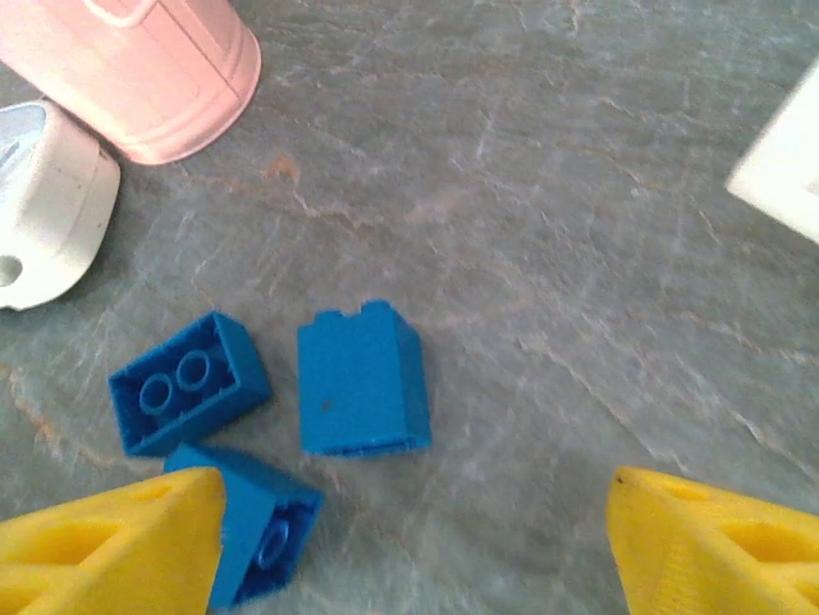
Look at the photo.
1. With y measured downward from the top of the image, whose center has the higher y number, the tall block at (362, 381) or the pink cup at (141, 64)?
The tall block
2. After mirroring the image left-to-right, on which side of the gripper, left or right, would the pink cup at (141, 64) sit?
Right
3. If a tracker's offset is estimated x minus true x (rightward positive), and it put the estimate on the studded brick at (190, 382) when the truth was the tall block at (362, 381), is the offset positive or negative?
Negative
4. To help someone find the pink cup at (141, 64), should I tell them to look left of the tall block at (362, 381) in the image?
Yes
